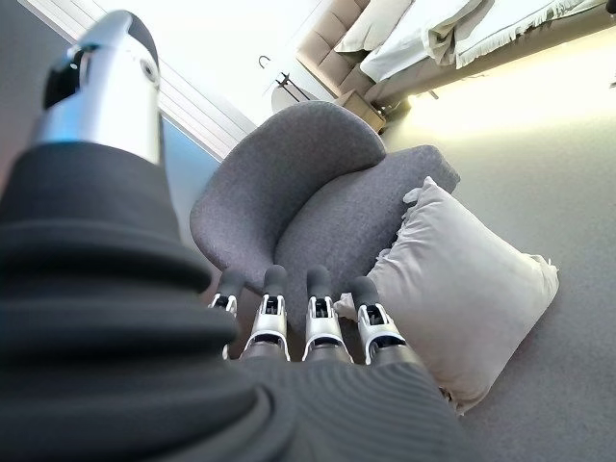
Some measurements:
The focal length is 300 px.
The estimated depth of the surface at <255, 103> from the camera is 2252 mm.
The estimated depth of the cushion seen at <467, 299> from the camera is 634 mm.
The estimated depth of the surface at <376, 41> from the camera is 2106 mm.
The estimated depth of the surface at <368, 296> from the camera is 139 mm.
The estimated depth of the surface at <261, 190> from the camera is 1271 mm.
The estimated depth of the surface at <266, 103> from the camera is 2274 mm.
